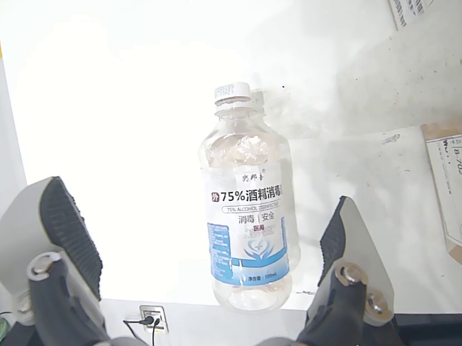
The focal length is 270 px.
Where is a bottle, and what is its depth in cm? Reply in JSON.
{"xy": [244, 159], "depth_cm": 19.1}
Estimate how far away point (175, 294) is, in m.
0.298
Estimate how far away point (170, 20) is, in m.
0.255
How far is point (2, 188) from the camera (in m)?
1.289
